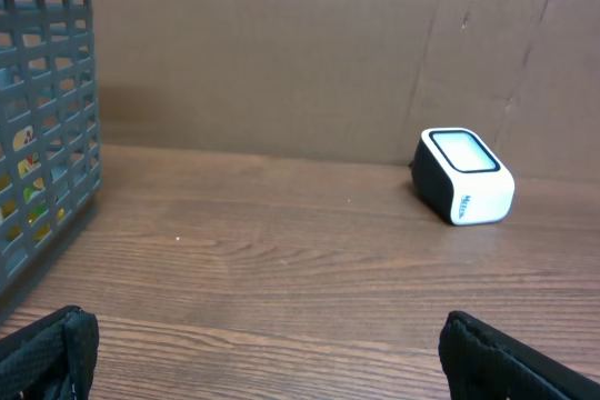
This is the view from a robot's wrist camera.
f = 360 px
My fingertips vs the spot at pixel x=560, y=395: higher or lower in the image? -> higher
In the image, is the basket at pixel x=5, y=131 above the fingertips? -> yes
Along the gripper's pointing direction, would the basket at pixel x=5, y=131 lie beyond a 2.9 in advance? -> yes
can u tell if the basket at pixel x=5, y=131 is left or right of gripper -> left
